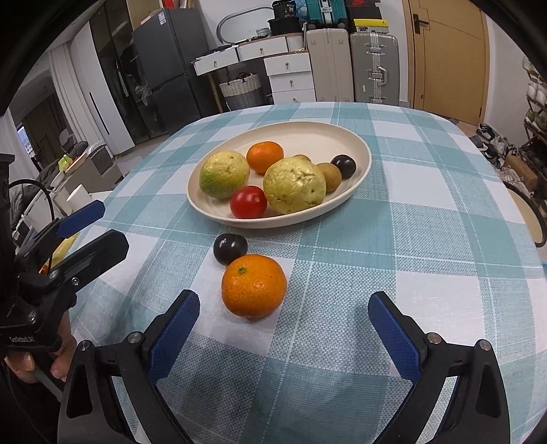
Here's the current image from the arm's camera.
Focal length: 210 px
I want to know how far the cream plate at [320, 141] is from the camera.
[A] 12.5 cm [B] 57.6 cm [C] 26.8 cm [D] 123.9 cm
[C]
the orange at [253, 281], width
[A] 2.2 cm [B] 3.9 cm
[B]
